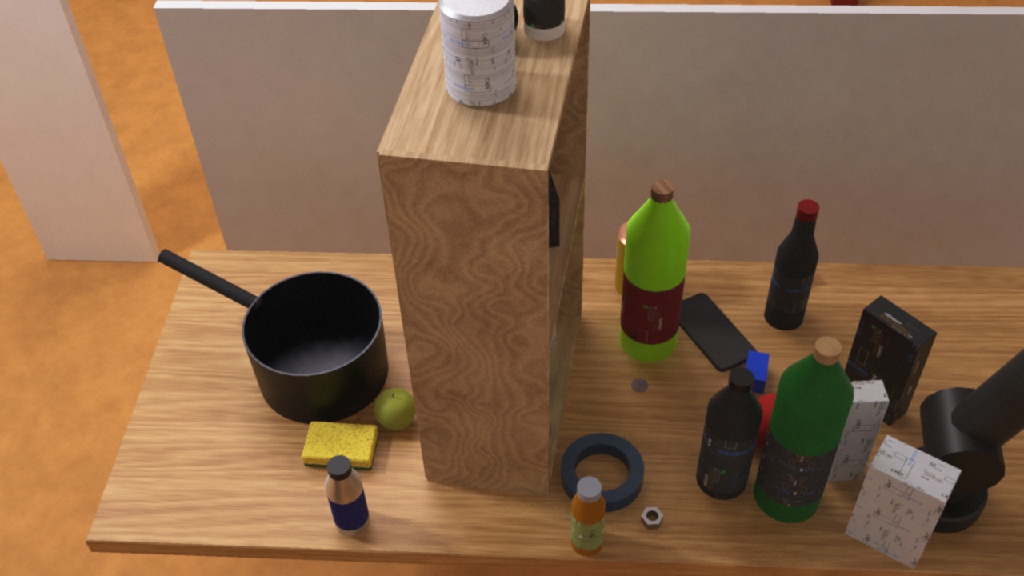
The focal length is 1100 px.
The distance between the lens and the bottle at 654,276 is 1.52 m.
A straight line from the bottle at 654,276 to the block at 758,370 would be 0.23 m long.
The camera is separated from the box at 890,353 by 1.48 m.
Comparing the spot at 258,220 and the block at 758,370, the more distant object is the spot at 258,220.
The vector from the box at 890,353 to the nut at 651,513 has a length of 0.39 m.
